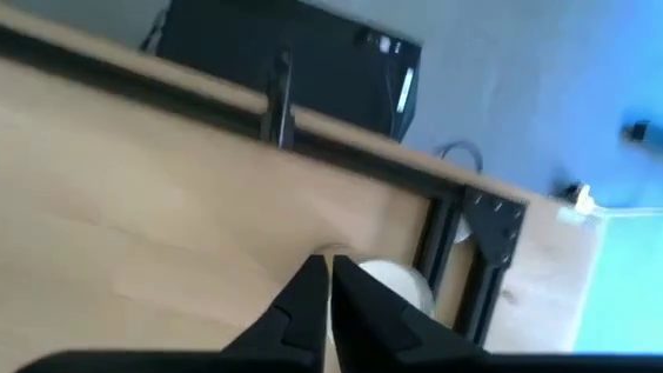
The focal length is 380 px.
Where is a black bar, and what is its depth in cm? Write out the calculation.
Location: (442, 219)
Edge pixels: (426, 277), (447, 201)
Apparent span = √((447 − 426)² + (277 − 201)²) = 79 px
Actual span ≈ 6.7 cm
Depth = focal length × actual span ÷ apparent span = 380 × 6.7 ÷ 79 = 32.2 cm
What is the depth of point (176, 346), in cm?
30.8
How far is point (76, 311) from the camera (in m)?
0.296
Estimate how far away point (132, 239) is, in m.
0.301
